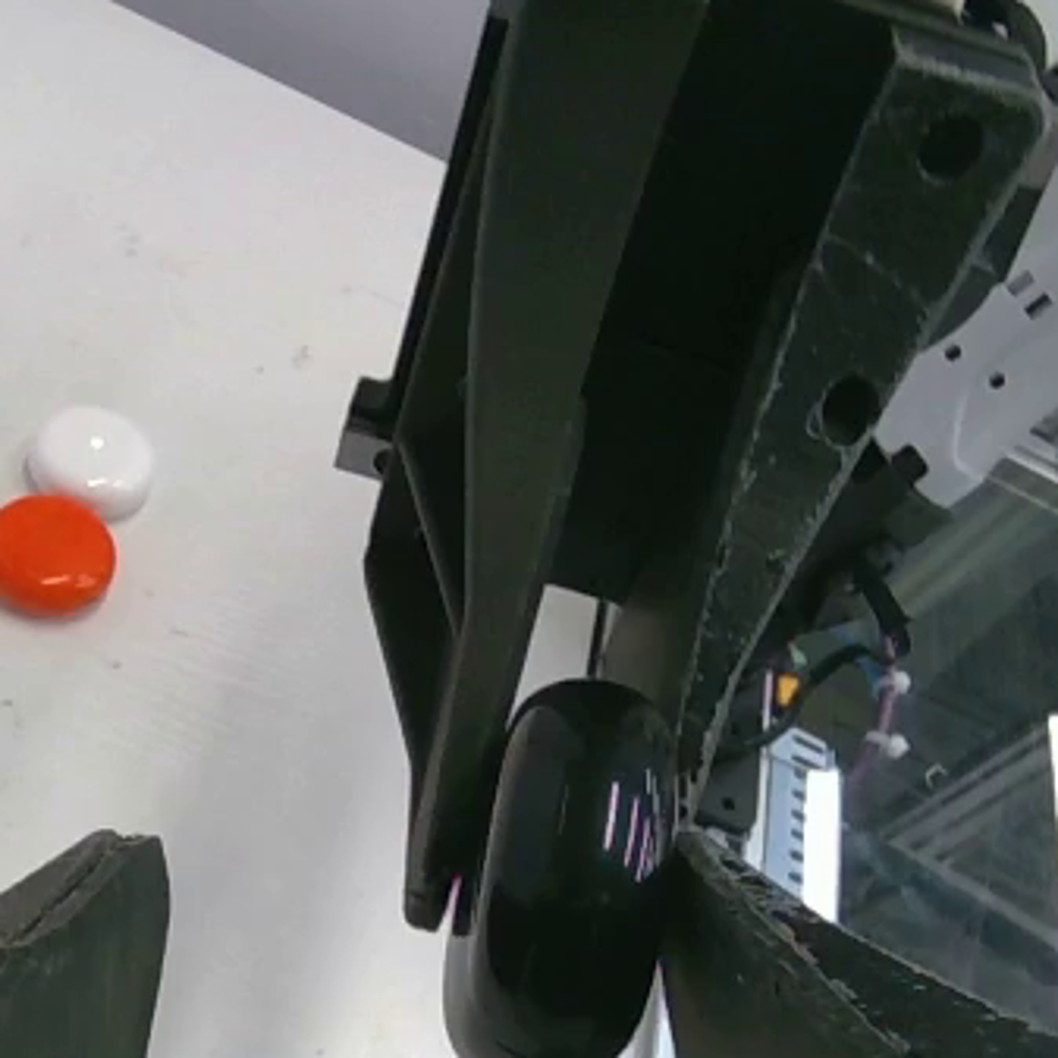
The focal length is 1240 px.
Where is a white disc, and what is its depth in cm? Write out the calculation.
Pixel: (92, 453)
Edge pixels: (39, 436), (149, 483)
Apparent size = √((149 − 39)² + (483 − 436)²) = 120 px
Real size ≈ 4.5 cm
Distance = focal length × real size ÷ apparent size = 1240 × 4.5 ÷ 120 = 46.5 cm
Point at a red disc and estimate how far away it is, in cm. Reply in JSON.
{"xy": [48, 554], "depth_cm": 45.2}
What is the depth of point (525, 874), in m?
0.135
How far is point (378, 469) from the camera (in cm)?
21.4
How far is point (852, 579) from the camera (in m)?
0.467
